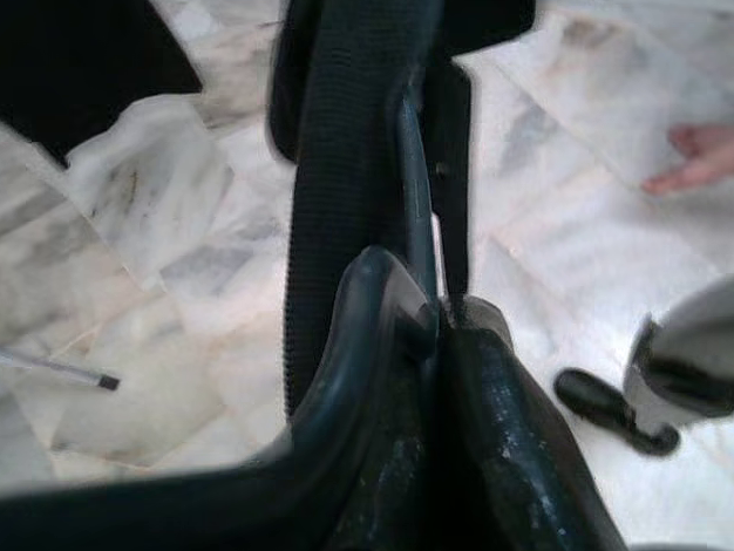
Comparing the spot at pixel (619, 340) with the spot at pixel (242, 117), the object at greater depth is the spot at pixel (242, 117).
The range from the camera to the spot at pixel (602, 263) is 88 centimetres.
Looking at the spot at pixel (183, 360) and the spot at pixel (208, 177), what sits nearer the lens is the spot at pixel (183, 360).
Going straight from the spot at pixel (657, 256) to the spot at pixel (619, 340) covers 19 centimetres.
